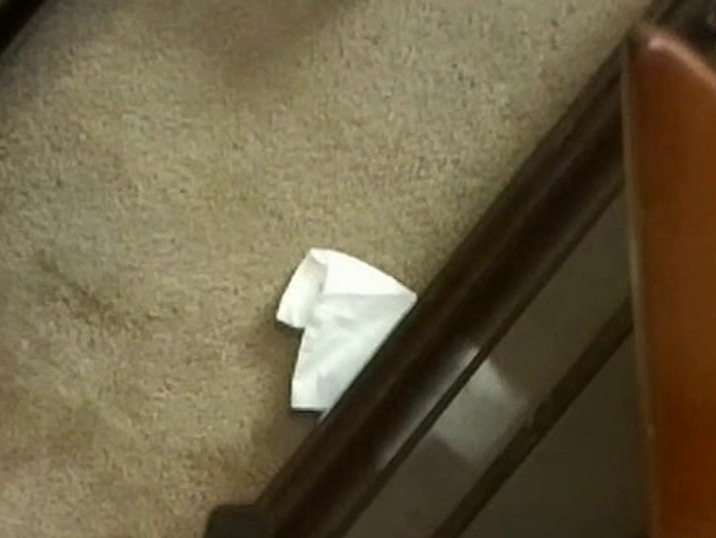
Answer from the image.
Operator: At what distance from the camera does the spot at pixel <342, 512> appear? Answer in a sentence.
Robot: From the lens, the spot at pixel <342, 512> is about 79.9cm away.
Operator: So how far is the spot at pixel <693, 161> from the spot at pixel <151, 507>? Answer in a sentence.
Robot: From the spot at pixel <693, 161> to the spot at pixel <151, 507> it is 93.9cm.
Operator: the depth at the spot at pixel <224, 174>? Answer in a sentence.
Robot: The depth of the spot at pixel <224, 174> is 101.4cm.
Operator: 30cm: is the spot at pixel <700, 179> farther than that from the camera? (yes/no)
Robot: No.
